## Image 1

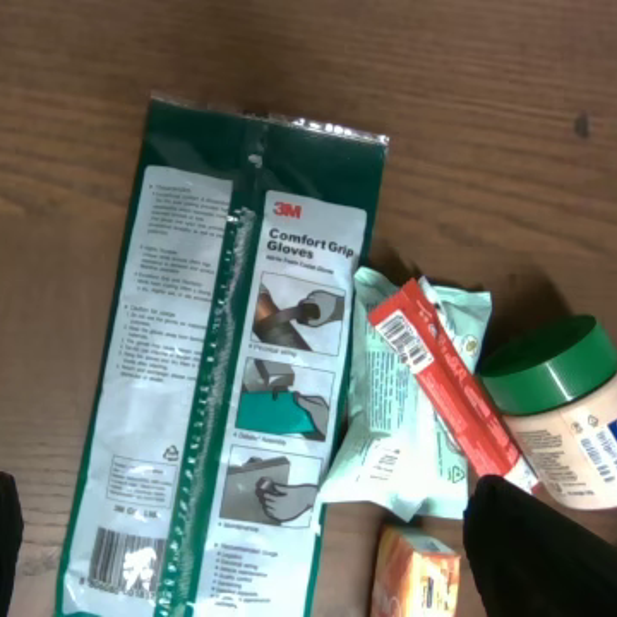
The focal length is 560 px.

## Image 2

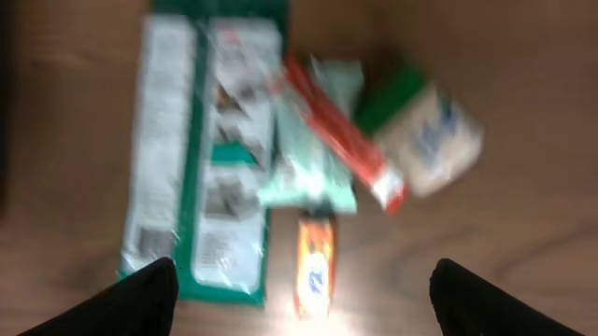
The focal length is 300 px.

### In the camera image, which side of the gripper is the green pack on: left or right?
Left.

